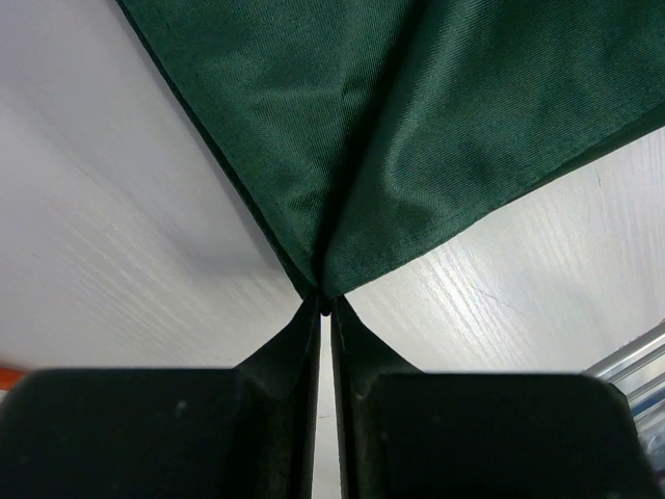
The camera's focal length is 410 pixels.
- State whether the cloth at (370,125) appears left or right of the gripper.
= right
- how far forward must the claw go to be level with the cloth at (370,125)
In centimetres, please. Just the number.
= 3.5
